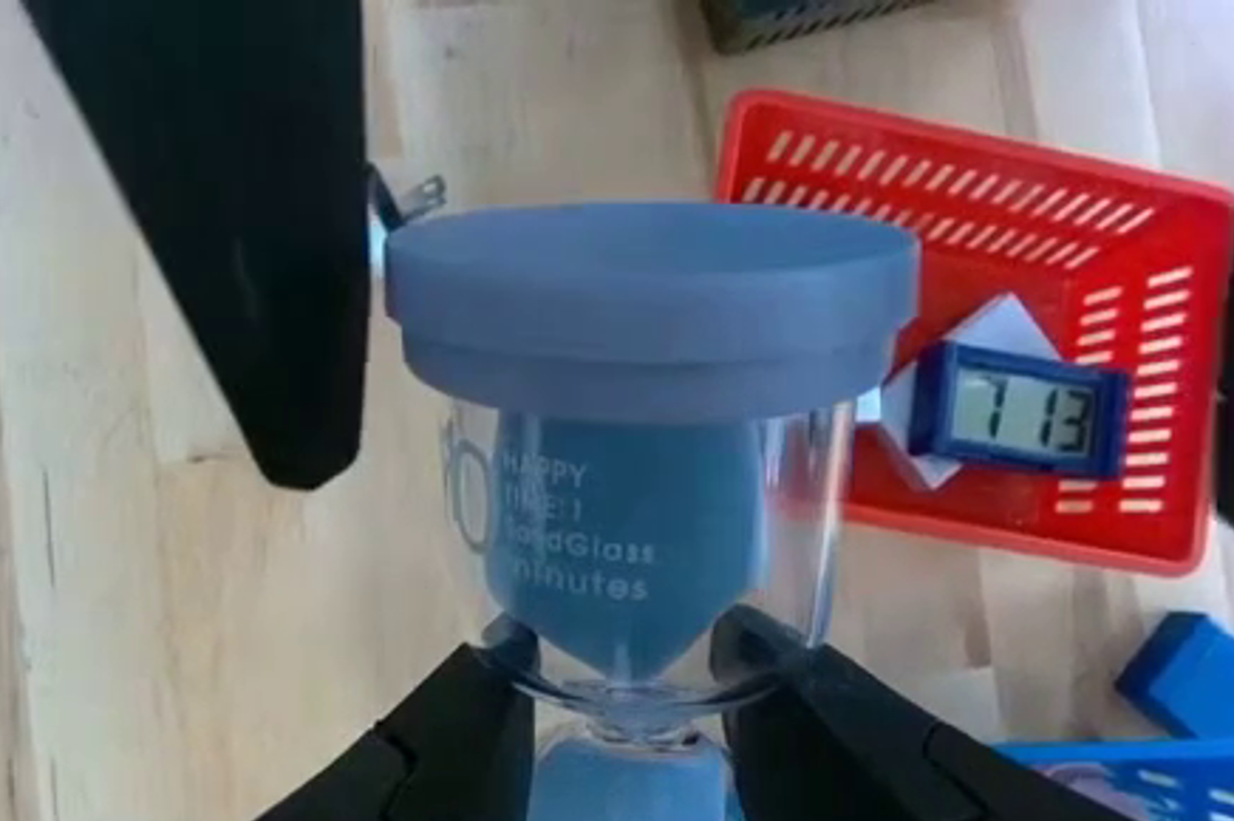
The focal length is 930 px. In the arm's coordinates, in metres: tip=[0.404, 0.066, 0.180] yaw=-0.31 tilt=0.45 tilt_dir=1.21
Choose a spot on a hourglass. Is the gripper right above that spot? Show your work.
Hourglass: at (646, 539)
Spot straight below the gripper: (644, 659)
Offset right in the picture ≈ -0.005 m
Offset up in the picture ≈ 0.012 m
Picture right, in the arm's axes = (cos(yaw), sin(yaw)) = (cos(-0.31), sin(-0.31)) = (0.952, -0.305)
Picture up, in the arm's axes = (-sin(yaw), cos(yaw)) = (0.305, 0.952)
Move = offset right · picture right + offset up · picture up = -0.005 · (0.952, -0.305) + 0.012 · (0.305, 0.952) = (-0.001, 0.013) m
Target = tip + move = (0.404, 0.066) + (-0.001, 0.013) = (0.403, 0.079) m
Length of the move = √((-0.001)² + 0.013²) = 0.013 m
Lined up (within 0.02 m)? 0.013 < 0.02, so yes
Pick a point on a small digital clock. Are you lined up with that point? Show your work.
Small digital clock: at (1014, 403)
Spot straight below the gripper: (644, 659)
Offset right in the picture ≈ 0.133 m
Offset up in the picture ≈ 0.064 m
Picture right, in the arm's axes = (cos(yaw), sin(yaw)) = (cos(-0.31), sin(-0.31)) = (0.952, -0.305)
Picture up, in the arm's axes = (-sin(yaw), cos(yaw)) = (0.305, 0.952)
Move = offset right · picture right + offset up · picture up = 0.133 · (0.952, -0.305) + 0.064 · (0.305, 0.952) = (0.146, 0.020) m
Target = tip + move = (0.404, 0.066) + (0.146, 0.020) = (0.550, 0.086) m
Length of the move = √(0.146² + 0.020²) = 0.147 m
Lined up (within 0.02 m)? 0.147 ≥ 0.02, so no
